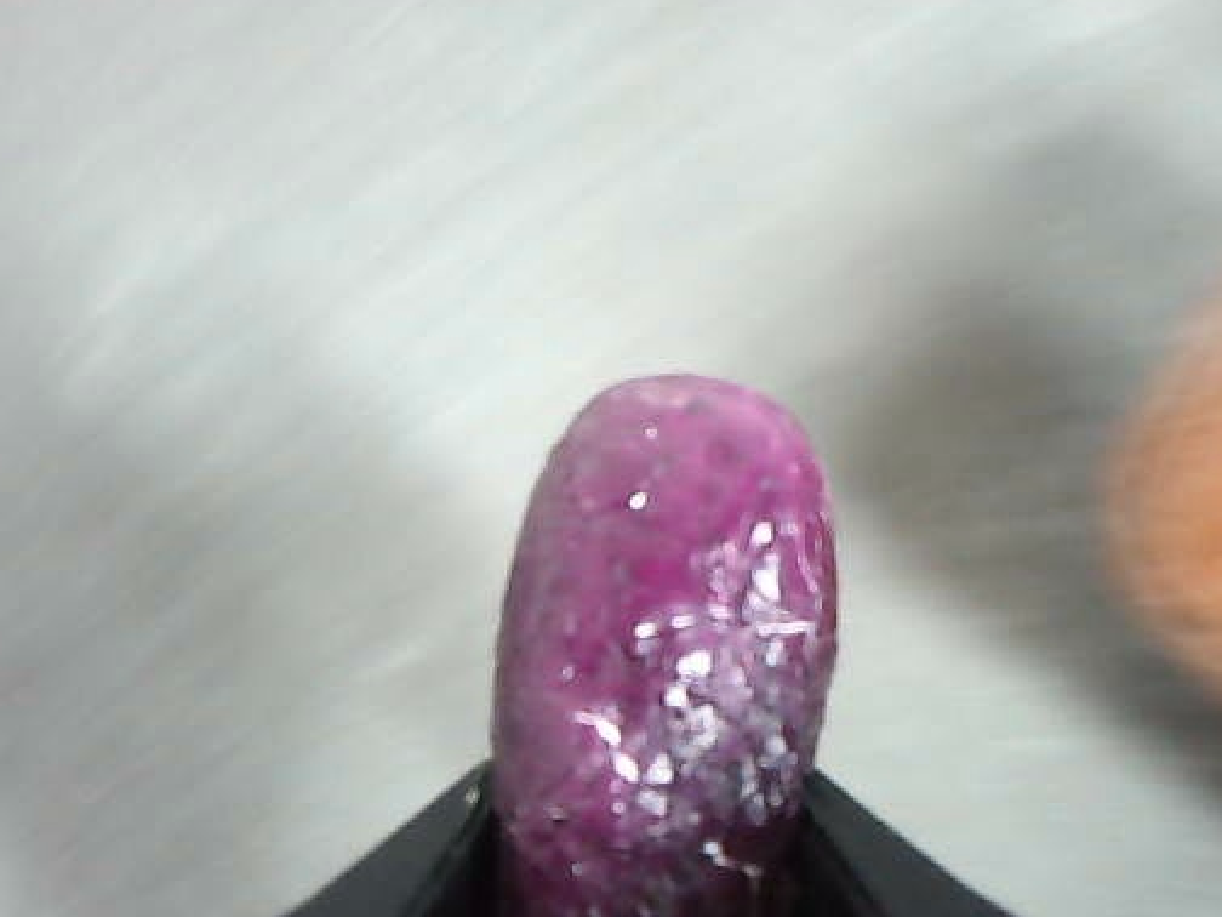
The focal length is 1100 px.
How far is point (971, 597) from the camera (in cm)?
33.8
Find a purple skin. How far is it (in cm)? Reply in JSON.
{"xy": [665, 648], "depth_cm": 9.6}
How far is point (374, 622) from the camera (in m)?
0.32
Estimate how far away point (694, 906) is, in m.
0.10
